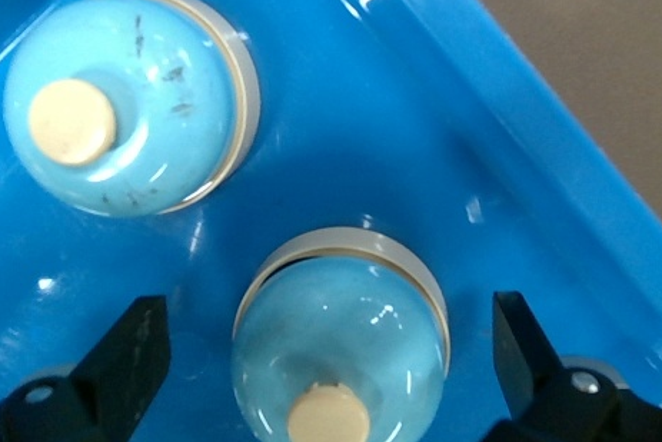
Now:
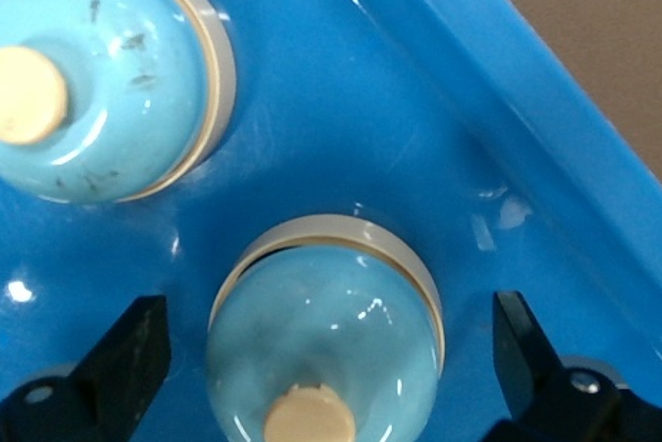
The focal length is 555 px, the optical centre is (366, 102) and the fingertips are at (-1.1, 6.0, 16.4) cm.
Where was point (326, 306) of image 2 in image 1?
[342, 312]
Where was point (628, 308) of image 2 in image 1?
[617, 312]
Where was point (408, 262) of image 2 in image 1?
[415, 270]
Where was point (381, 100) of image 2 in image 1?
[388, 117]
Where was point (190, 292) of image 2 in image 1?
[216, 297]
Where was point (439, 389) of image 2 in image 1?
[445, 388]
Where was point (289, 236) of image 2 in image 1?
[308, 247]
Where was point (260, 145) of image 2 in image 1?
[282, 161]
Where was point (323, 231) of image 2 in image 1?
[339, 242]
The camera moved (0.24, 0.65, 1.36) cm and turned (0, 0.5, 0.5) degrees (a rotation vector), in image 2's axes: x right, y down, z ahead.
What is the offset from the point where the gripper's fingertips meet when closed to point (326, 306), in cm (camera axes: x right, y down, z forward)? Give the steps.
Same point in image 1: (342, 312)
Lens distortion: small
Corrected for the turn = (342, 312) rotated by (0, -0.5, -0.5) degrees = (339, 312)
Disparity in x = 339 - 326 = 13 px
Pixels from centre = 339 - 366 = -27 px
Depth = (focal length × move right - pixels from centre × move ahead) / disparity = (555 × 0.24 - (-27) × 1.36) / 13 = (133.2 - (-36.72)) / 13 = 169.92 / 13 = 13.1 cm
Right of the camera = (x - centre x) × depth / focal length = (326 - 366) × 13.1 / 555 = -0.9 cm
Down from the camera = (y - centre y) × depth / focal length = (306 - 102) × 13.1 / 555 = 4.8 cm
Offset = (right, down, depth) - fingertips = (-0.9, 4.8, 13.1) - (-1.1, 6.0, 16.4) = (0.2, -1.2, -3.3) cm
Between the fingers? maybe
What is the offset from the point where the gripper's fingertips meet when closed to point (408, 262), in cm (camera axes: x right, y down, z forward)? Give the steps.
Same point in image 1: (415, 270)
Lens distortion: small
Corrected for the turn = (415, 270) rotated by (0, -0.5, -0.5) degrees = (412, 269)
Disparity in y = 269 - 262 = 7 px, too small to triangulate
Depth by eye ≈ 14.5 cm
Right of the camera = (x - centre x) × depth / focal length = (408 - 366) × 14.5 / 555 = 1.1 cm
Down from the camera = (y - centre y) × depth / focal length = (262 - 102) × 14.5 / 555 = 4.2 cm
Offset = (right, down, depth) - fingertips = (1.1, 4.2, 14.5) - (-1.1, 6.0, 16.4) = (2.2, -1.8, -1.9) cm
Between the fingers? no
